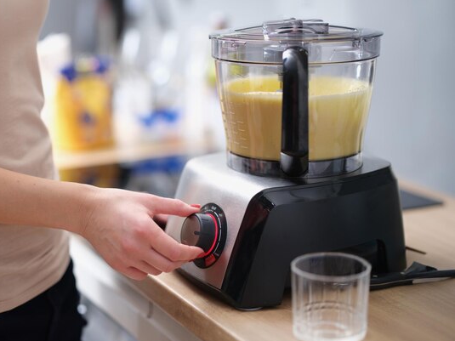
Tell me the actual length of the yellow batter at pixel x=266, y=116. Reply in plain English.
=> The physical length of the yellow batter at pixel x=266, y=116 comes to roughly 0.18 meters.
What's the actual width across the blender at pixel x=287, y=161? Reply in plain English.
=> To fit around the blender at pixel x=287, y=161, the fingers should spread 0.27 meters.
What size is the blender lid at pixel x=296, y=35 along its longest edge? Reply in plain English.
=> The real-world length of the blender lid at pixel x=296, y=35 comes to approximately 0.21 meters.
